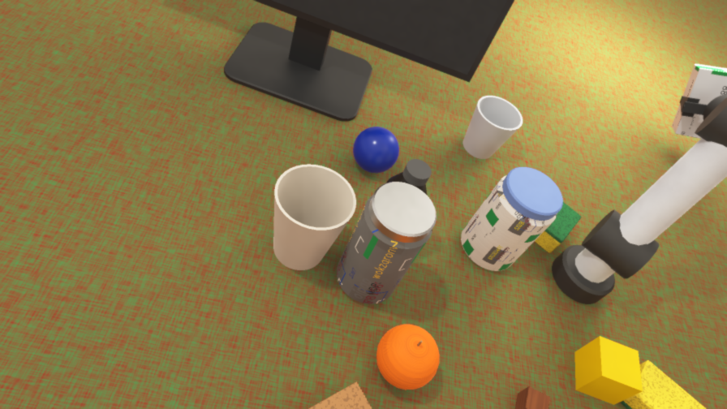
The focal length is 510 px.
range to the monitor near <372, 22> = 75 centimeters
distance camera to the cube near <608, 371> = 59 centimeters
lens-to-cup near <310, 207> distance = 63 centimeters
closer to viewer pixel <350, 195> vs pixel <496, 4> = Pixel <350, 195>
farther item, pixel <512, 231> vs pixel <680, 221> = Pixel <680, 221>
